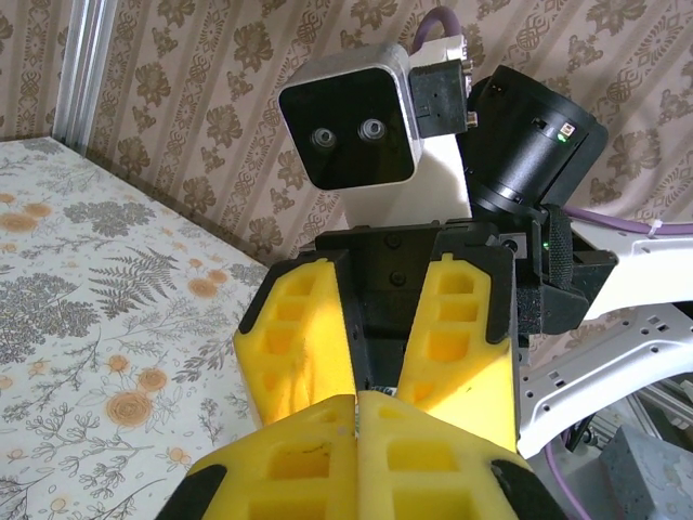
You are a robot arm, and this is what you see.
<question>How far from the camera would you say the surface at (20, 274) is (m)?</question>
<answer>0.466 meters.</answer>
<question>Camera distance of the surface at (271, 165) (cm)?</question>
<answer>71.0 centimeters.</answer>
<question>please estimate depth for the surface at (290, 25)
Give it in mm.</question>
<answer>624 millimeters.</answer>
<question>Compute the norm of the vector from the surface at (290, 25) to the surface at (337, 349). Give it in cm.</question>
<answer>61.7 centimeters.</answer>
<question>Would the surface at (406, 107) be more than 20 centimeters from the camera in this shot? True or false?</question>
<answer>False.</answer>
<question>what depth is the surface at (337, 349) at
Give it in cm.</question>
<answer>14.6 centimeters.</answer>
